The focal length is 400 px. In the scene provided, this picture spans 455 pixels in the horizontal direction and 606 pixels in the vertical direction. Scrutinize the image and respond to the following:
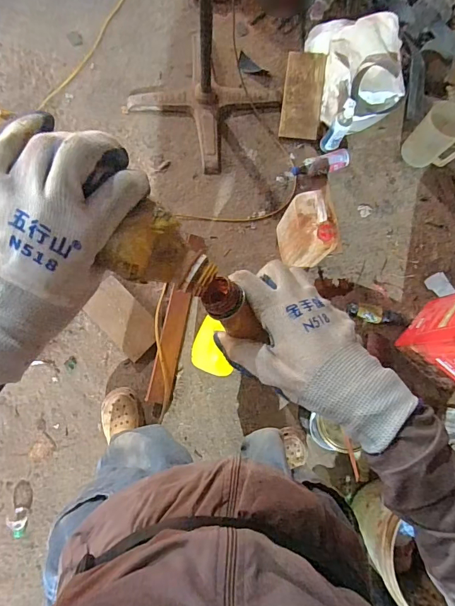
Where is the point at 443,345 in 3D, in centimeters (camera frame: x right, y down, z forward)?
(58.4, 11.4, 109.6)

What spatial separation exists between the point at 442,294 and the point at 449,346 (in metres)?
0.338

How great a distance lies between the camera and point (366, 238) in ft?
4.667

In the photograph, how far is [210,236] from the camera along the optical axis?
138.1cm

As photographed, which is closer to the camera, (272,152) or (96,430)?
(96,430)

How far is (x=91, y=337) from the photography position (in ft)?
4.196

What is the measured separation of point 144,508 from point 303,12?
1.779 m

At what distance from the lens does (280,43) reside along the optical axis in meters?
1.502

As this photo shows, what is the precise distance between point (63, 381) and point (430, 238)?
1.313 metres

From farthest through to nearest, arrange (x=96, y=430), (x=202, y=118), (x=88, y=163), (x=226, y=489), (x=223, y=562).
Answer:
1. (x=202, y=118)
2. (x=96, y=430)
3. (x=226, y=489)
4. (x=223, y=562)
5. (x=88, y=163)

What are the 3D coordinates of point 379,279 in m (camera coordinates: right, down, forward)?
(0.515, -0.081, 1.375)

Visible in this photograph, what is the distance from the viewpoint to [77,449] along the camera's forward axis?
121.9 cm

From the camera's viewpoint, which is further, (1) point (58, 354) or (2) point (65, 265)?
(1) point (58, 354)

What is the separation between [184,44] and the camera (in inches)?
58.66

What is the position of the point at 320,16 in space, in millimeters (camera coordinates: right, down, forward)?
(350, -1082, 1534)

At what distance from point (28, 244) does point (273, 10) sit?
66.88 inches

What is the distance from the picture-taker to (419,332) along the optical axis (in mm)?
1256

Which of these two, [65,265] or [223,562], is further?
[223,562]

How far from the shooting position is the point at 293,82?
4.783 feet

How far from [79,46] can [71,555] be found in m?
1.661

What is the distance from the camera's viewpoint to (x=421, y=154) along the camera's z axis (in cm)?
139.6

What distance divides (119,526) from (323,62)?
1593 millimetres

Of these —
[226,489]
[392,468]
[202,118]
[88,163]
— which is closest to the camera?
[88,163]
